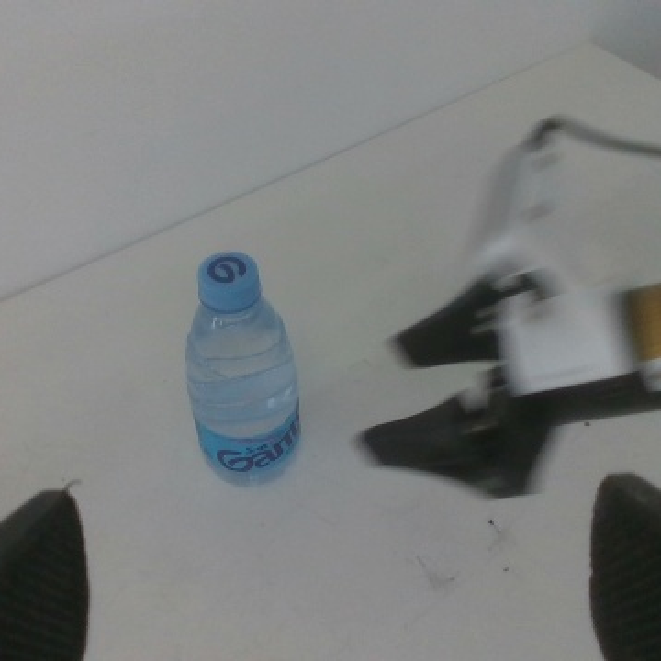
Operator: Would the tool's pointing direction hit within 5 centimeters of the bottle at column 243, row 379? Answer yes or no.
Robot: no
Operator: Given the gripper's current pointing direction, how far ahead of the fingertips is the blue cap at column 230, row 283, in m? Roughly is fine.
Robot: 0.30 meters
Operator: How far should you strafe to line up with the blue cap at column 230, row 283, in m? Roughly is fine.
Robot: left: 0.04 meters
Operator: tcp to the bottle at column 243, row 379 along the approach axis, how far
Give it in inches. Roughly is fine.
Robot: 12 inches
